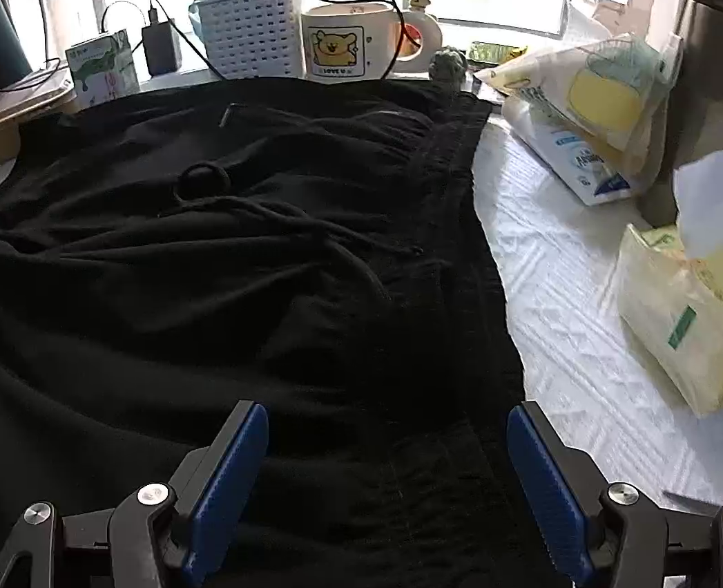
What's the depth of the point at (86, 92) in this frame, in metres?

0.36 m

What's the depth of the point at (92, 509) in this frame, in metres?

0.12 m

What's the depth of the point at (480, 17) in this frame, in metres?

1.73 m

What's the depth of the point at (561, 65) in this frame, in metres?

0.21 m

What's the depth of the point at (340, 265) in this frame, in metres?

0.19 m

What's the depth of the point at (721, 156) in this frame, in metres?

0.13 m

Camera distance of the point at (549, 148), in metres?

0.27 m

